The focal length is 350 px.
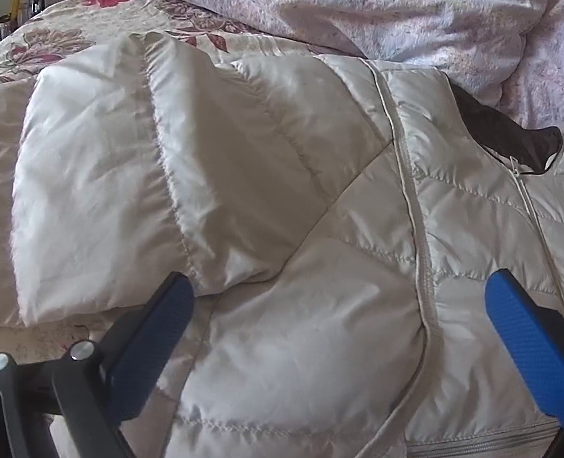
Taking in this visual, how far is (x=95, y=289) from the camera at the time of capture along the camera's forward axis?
136mm

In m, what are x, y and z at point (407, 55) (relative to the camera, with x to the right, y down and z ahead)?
(0.137, -0.191, 0.338)

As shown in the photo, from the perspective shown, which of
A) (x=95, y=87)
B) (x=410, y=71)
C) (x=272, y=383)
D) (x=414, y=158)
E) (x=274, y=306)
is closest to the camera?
(x=272, y=383)

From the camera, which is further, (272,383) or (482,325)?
(482,325)

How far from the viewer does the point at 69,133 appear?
6.52 inches

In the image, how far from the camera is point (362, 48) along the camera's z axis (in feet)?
1.140

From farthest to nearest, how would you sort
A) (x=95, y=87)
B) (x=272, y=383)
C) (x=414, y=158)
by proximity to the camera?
1. (x=414, y=158)
2. (x=95, y=87)
3. (x=272, y=383)

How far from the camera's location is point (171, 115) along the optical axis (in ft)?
0.584

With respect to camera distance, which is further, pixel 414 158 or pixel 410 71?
pixel 410 71

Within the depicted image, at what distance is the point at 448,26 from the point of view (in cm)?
30.4

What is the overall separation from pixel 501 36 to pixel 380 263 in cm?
33.6

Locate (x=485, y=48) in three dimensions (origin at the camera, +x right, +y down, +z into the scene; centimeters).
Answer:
(23.5, -20.9, 32.3)

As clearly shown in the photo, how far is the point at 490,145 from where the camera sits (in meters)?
0.317

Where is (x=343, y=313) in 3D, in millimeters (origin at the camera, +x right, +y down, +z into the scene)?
(28, 40, 160)

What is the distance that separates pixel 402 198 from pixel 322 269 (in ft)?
0.300

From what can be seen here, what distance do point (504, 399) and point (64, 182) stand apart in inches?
9.69

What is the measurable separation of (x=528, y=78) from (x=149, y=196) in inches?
18.05

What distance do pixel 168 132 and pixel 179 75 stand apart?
44 mm

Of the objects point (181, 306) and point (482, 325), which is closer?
point (181, 306)

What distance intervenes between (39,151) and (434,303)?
0.236 metres

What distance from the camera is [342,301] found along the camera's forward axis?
0.541 ft

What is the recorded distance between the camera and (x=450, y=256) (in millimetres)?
204

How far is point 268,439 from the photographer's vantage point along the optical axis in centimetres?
12.0
